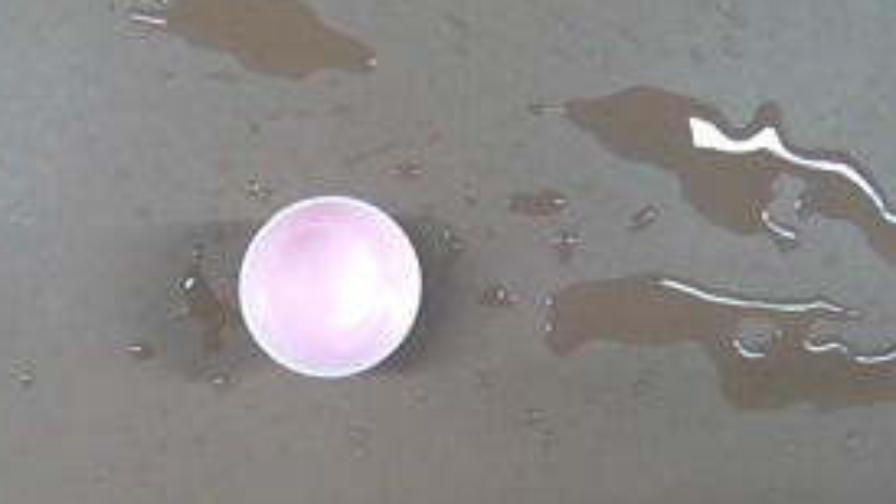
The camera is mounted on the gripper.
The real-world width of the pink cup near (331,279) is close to 7.9 cm.
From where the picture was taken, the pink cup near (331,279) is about 57.8 cm away.
